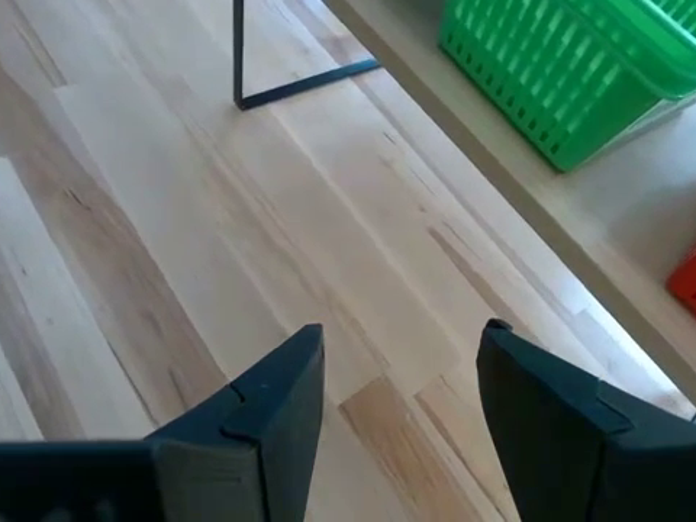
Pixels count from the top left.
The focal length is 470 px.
**The point at (97,231) further away than the point at (251,61)?
(A) No (B) Yes**
(A)

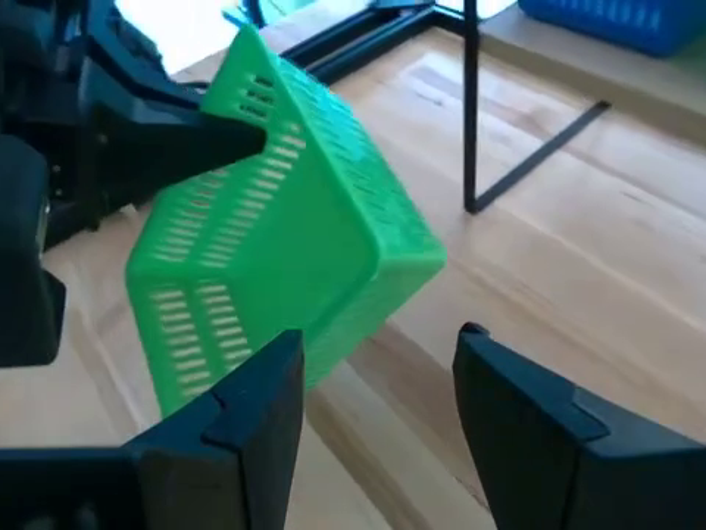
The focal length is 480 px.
**The point at (189,253) further away than the point at (34,90)?
(A) Yes (B) No**
(A)

